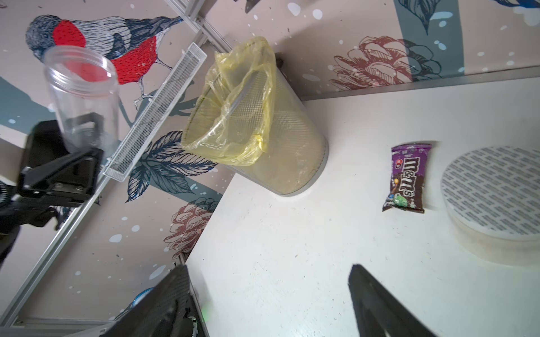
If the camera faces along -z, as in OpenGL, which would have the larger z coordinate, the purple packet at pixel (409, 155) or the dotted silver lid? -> The dotted silver lid
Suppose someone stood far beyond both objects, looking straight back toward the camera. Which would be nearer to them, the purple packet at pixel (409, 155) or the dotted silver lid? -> The purple packet
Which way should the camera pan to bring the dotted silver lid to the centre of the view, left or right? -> Right
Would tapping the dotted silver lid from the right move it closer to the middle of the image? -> Yes
